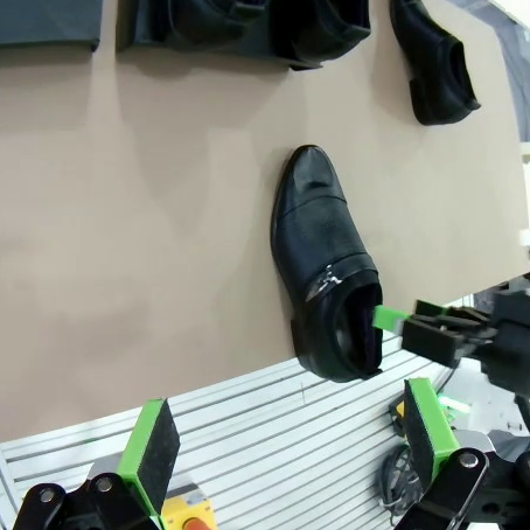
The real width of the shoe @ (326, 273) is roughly 0.102 meters.
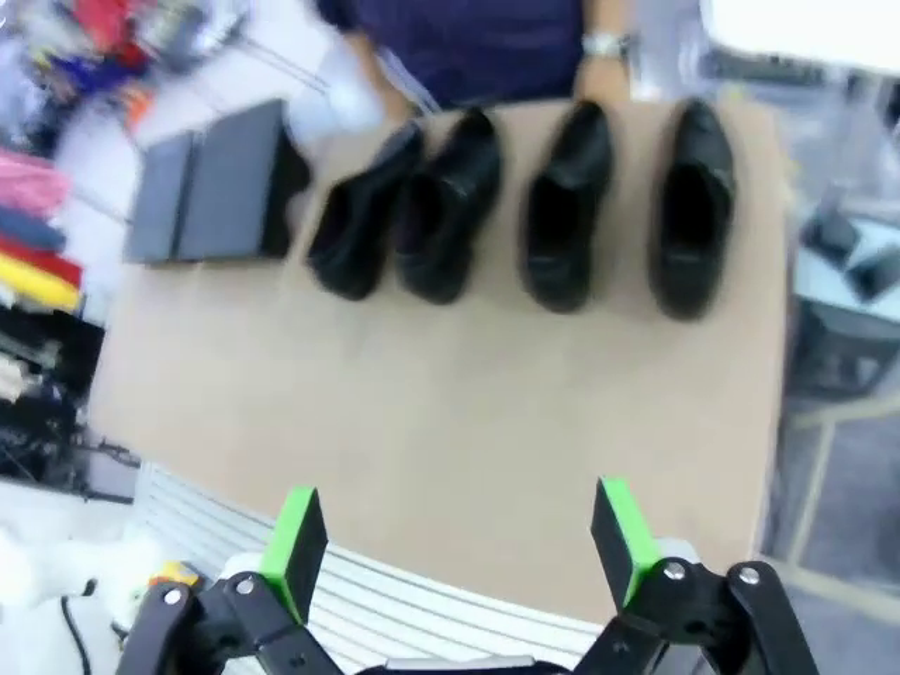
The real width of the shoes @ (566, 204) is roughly 0.069 meters.
